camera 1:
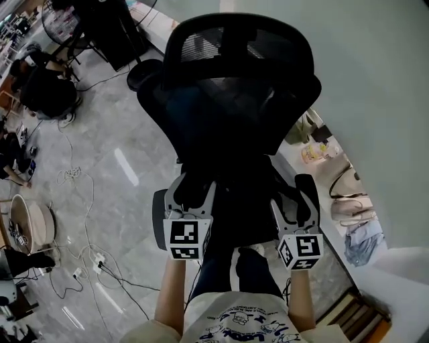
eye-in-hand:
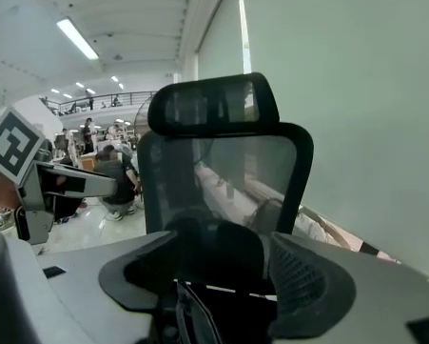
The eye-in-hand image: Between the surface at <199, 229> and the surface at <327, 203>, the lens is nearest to the surface at <199, 229>.
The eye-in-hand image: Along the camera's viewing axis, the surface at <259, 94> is 32.1 cm out.
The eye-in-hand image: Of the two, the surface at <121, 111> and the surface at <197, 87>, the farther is the surface at <121, 111>.
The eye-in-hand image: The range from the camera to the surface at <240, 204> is 41.2 cm.
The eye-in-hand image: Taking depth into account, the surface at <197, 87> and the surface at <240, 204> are 37.3 cm apart.
